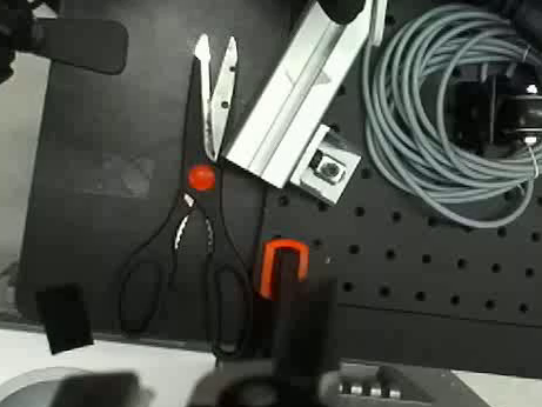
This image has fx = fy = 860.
(1) What depth would a depth sensor at the camera report for the point at (508, 313)?
Solution: 593 mm
(2) distance camera the point at (274, 261)
Solution: 568 mm
(3) Looking at this photo, what's the depth of the black bench seen at (115, 127)?
Solution: 571 mm
(4) Where along the depth axis is the point at (322, 321), counting from the camera?
Solution: 139 mm
(5) Estimate depth: the point at (356, 289).
Solution: 583 mm
(6) How far off is the point at (172, 78) from whoever took this picture?
Solution: 570 mm
